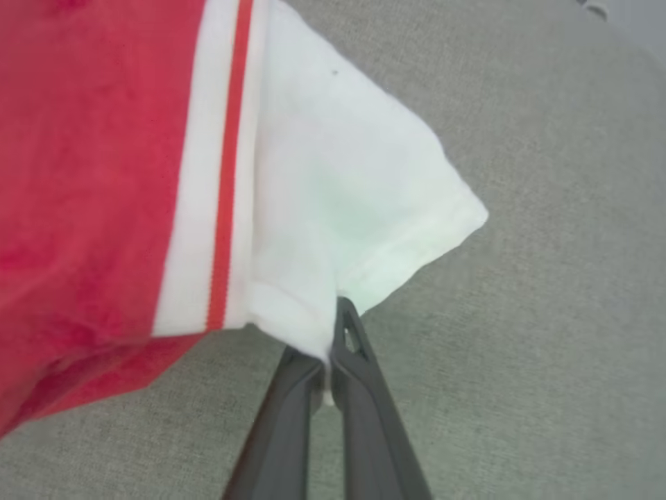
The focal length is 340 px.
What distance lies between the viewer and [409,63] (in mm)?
183

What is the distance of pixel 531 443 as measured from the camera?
158mm

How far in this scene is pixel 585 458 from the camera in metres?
0.16

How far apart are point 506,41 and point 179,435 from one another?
0.894 feet

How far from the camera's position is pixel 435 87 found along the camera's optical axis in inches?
7.24

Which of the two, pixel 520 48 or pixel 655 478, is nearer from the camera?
pixel 655 478

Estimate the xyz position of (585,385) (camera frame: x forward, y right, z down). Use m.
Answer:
(0.171, 0.124, 0.067)

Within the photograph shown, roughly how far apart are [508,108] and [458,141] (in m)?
0.04

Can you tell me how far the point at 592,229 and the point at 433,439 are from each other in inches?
5.77

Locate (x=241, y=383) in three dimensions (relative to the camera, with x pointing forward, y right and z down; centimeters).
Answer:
(13.6, -3.7, 5.3)

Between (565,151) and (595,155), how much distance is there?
0.03 m

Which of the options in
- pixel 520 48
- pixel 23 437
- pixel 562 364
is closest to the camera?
pixel 23 437

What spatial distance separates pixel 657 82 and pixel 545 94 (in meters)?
0.14

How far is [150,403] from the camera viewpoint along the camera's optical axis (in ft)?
0.42

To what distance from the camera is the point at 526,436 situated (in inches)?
6.23

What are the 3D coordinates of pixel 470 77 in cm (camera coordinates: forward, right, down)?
(19.3, 7.6, -9.6)

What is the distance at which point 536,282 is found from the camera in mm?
176

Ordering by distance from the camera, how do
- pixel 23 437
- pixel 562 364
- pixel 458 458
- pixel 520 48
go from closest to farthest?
1. pixel 23 437
2. pixel 458 458
3. pixel 562 364
4. pixel 520 48

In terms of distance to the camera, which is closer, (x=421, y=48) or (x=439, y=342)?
(x=439, y=342)

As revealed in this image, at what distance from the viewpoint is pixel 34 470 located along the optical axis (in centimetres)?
11.8

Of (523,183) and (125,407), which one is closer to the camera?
(125,407)

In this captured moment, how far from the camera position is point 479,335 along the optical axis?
16.2 cm

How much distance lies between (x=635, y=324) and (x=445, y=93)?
0.536 feet
